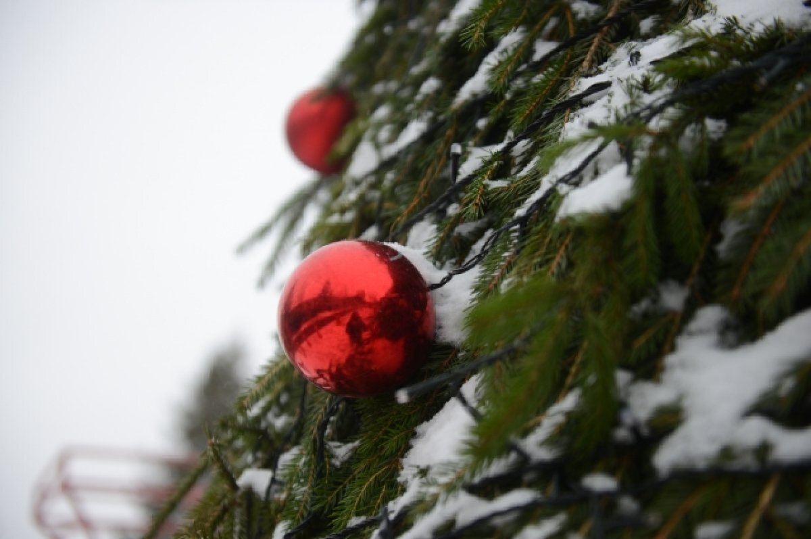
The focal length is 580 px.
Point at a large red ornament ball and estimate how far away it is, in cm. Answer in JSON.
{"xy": [356, 318], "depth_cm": 35.6}
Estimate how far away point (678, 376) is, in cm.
27.7
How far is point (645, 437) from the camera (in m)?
0.271
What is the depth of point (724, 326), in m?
0.285
